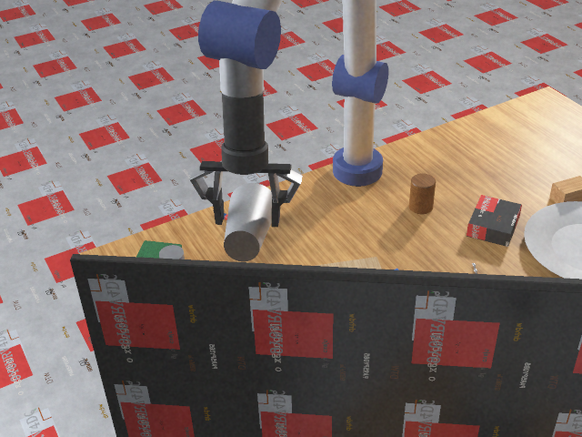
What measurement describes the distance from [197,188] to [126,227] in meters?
1.44

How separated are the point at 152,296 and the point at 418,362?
24.7cm

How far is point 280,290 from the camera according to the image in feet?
2.28

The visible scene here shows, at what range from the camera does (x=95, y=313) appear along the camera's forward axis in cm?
73.8

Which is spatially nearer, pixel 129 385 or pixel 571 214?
pixel 129 385

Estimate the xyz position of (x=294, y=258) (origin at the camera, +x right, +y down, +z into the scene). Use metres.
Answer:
(0.005, 0.064, 1.321)

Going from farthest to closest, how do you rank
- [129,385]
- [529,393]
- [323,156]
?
[323,156]
[129,385]
[529,393]

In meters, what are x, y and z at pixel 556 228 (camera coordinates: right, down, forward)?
(0.442, 0.017, 1.353)

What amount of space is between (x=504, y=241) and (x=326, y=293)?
27.90 inches

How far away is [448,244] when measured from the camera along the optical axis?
1.34 metres

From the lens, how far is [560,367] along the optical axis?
72.1 centimetres

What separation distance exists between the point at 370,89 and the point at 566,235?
15.91 inches

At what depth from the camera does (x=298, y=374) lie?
0.76m

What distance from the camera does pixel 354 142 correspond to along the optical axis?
4.684 ft

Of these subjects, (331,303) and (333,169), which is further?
(333,169)

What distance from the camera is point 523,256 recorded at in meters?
1.31

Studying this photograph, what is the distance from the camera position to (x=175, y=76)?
10.429ft
